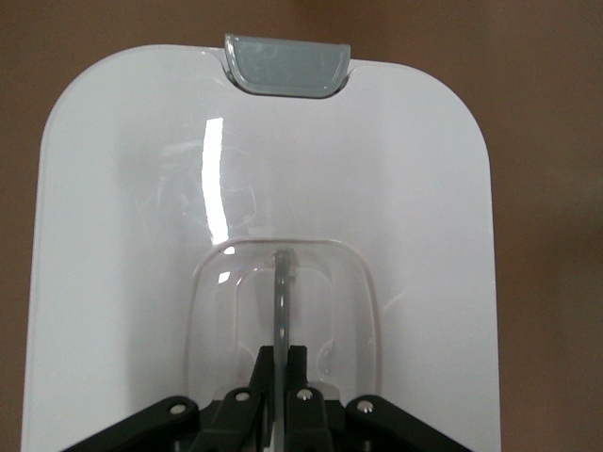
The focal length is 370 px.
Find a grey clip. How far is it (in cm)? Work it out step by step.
Position in the image: (267, 66)
Edges: (228, 63), (346, 73)
Apparent size = sqrt((346 - 228)^2 + (73 - 63)^2) = 118 px
Physical size ≈ 6.0 cm
Distance = focal length * physical size / apparent size = 370 * 6.0 / 118 = 18.8 cm
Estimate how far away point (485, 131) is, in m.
0.420
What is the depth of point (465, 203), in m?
0.194
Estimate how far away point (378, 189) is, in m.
0.193
